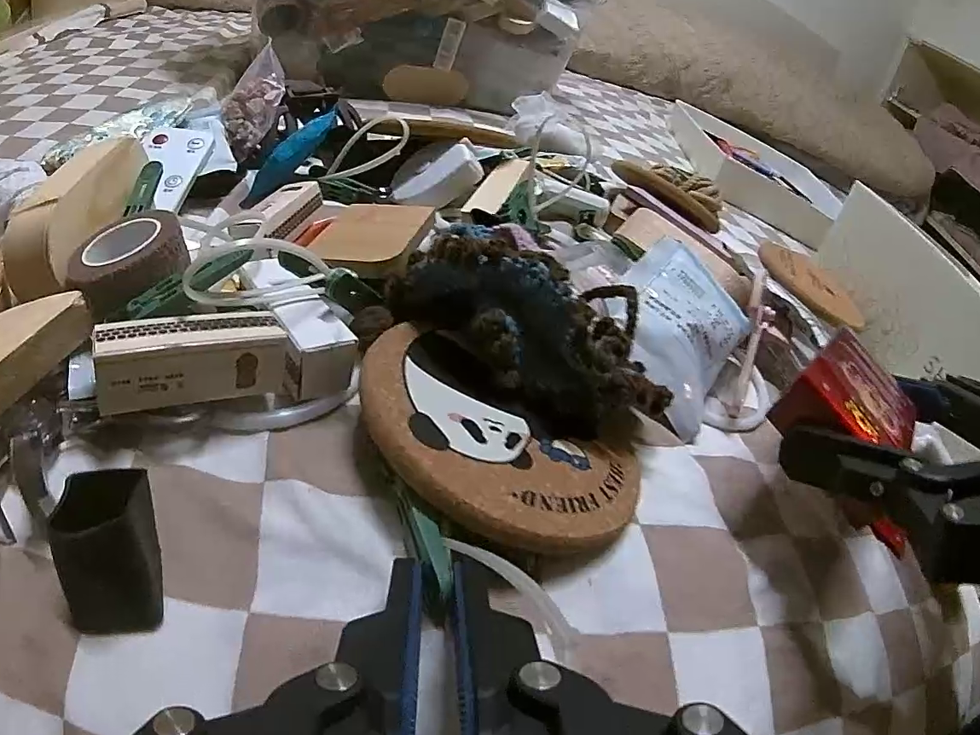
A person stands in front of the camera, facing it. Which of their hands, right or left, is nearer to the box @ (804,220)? Left.
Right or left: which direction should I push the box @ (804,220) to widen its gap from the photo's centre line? Right.
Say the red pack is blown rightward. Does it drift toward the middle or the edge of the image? The edge.
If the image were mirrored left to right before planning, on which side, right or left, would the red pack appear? Left.
